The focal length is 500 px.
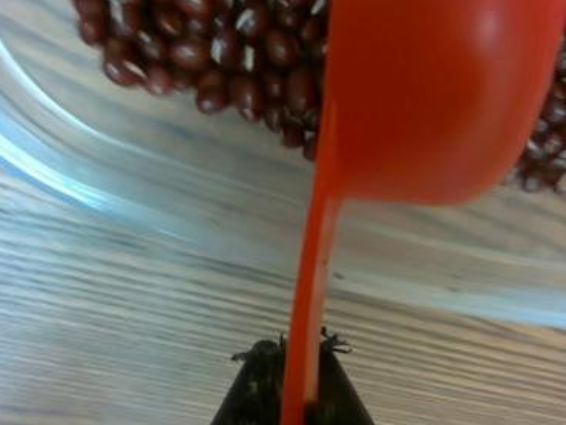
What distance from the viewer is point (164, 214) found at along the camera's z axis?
0.535 feet

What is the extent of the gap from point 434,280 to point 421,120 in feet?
0.35

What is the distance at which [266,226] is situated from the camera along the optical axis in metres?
0.17

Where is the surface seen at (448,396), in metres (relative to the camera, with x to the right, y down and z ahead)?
(0.073, 0.080, 0.218)

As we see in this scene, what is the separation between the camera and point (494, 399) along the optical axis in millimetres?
222

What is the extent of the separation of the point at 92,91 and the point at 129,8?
41 millimetres

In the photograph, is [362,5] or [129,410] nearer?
[362,5]

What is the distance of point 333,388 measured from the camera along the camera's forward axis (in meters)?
0.07

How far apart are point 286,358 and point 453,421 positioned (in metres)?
0.18

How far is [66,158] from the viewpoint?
0.496ft

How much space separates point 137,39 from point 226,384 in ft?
0.47

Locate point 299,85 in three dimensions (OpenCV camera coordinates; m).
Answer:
(0.004, -0.029, 0.111)

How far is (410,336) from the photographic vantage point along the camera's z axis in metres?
0.20

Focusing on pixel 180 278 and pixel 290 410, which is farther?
pixel 180 278

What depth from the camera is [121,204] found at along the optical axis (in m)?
0.16

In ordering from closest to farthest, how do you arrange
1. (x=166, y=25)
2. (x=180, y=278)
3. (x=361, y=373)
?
(x=166, y=25)
(x=180, y=278)
(x=361, y=373)

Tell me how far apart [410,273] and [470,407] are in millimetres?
85

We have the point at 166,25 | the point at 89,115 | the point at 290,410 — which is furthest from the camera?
the point at 89,115

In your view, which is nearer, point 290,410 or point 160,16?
point 290,410

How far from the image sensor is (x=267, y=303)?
0.606 ft

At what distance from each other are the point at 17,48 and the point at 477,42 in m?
0.12

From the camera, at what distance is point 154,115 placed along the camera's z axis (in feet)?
0.48

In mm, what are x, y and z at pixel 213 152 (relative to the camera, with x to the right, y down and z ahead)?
(-21, -18, 153)
